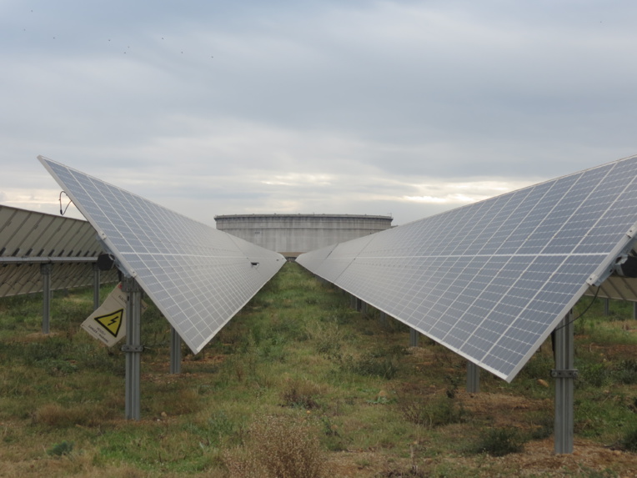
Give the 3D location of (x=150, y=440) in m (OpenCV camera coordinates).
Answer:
(-2.42, 2.91, 8.65)

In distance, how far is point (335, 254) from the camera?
169 feet

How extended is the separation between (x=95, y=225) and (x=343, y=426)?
5078 mm

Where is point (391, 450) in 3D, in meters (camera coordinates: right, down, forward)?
(1.03, 2.97, 8.45)

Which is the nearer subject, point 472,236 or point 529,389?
point 529,389

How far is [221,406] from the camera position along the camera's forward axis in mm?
10438

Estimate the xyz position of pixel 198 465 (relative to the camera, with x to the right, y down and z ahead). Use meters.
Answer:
(-1.53, 2.88, 7.62)

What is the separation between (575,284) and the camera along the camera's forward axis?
8.17 m

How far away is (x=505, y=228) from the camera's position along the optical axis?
13625 millimetres

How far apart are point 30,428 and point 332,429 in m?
4.69

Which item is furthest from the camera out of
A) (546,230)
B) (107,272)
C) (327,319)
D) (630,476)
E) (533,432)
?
(107,272)

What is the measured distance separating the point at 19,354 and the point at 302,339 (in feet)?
25.6

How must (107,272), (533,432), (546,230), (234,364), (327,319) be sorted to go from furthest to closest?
(107,272)
(327,319)
(234,364)
(546,230)
(533,432)

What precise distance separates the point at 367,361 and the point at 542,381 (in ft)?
12.9

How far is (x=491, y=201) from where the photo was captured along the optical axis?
680 inches

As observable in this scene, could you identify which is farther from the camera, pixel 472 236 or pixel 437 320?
pixel 472 236

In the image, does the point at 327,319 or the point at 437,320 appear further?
the point at 327,319

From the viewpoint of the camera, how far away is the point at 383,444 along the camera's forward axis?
8734 mm

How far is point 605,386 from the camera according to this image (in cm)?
1280

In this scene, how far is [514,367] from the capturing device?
25.8 ft

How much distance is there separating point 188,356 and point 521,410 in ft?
29.3

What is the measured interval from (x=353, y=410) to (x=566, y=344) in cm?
405

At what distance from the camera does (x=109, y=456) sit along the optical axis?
789 centimetres
